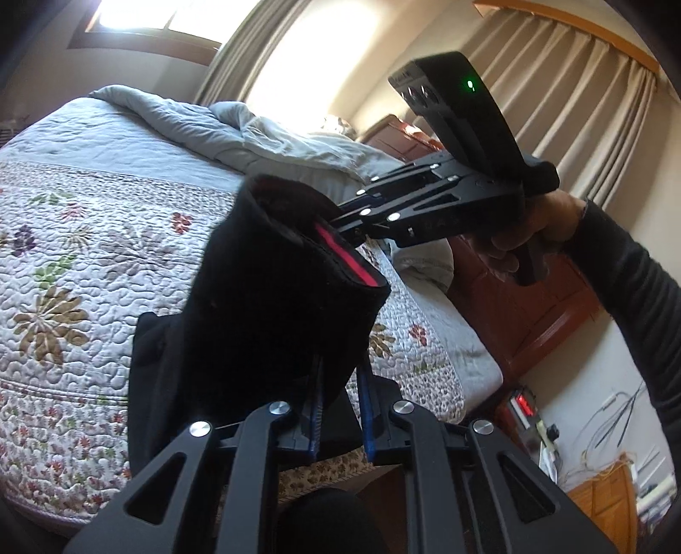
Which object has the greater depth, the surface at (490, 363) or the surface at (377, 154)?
The surface at (377, 154)
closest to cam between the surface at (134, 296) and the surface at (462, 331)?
The surface at (134, 296)
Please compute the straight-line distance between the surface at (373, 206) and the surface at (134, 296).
About 14.7 in
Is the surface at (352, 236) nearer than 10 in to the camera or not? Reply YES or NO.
YES
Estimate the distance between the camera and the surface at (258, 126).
About 37.9 in
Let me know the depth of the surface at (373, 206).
About 7.7 in
